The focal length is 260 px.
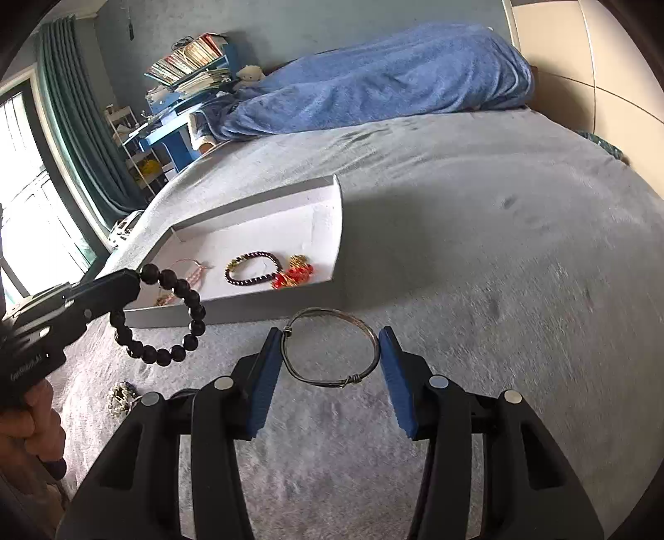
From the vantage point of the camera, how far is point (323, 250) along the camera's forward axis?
26.2 centimetres

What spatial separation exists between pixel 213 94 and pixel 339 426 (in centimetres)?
153.8

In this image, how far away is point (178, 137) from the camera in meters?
1.56

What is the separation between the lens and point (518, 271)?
177 millimetres

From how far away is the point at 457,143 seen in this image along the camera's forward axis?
0.42 m

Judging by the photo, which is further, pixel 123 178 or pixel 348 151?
pixel 123 178

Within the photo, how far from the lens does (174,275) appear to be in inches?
6.21

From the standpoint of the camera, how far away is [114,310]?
0.376 ft

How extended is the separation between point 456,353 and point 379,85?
35.54 inches

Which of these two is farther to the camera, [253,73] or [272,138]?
[253,73]

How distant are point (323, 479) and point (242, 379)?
9.2 centimetres

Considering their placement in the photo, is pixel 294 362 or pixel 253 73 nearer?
pixel 294 362

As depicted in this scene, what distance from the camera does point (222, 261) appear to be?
1.001 ft

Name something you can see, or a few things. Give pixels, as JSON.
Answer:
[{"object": "silver wire bangle", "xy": [332, 353]}]

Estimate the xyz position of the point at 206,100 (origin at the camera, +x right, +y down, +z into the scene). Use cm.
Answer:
(-68.4, -95.7, 106.4)

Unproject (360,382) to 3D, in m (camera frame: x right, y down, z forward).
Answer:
(0.021, 0.072, 0.156)

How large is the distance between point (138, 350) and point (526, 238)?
34.9cm

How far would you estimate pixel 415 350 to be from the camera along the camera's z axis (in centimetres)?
16.1
